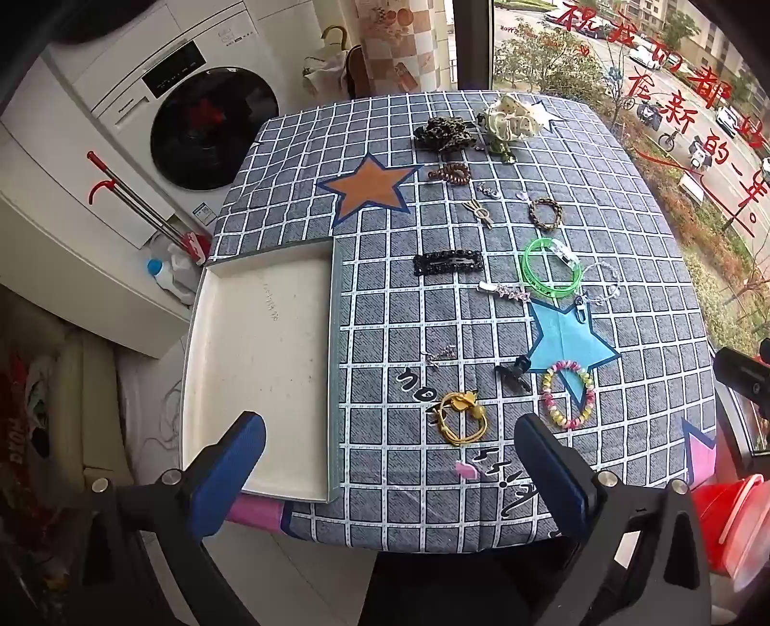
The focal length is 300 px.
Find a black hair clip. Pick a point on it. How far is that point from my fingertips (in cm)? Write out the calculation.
Where the fingertips would meet: at (387, 406), depth ~ 13.1 cm
Black hair clip: at (445, 261), depth ~ 33.8 cm
Ahead = object depth - fingertip depth = 33.8 - 13.1 = 20.7 cm
Right of the fingertips ~ 6.8 cm
Down from the fingertips ~ -11.4 cm
Straight-line distance = sqrt(ahead**2 + right**2 + down**2) = sqrt(20.7**2 + 6.8**2 + (-11.4)**2) = 24.6 cm
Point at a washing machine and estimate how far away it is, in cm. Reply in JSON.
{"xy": [188, 116], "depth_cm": 62.4}
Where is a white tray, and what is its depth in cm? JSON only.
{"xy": [265, 318], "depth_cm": 35.4}
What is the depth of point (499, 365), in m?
0.295
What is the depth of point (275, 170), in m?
0.463
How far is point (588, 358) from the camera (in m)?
0.278
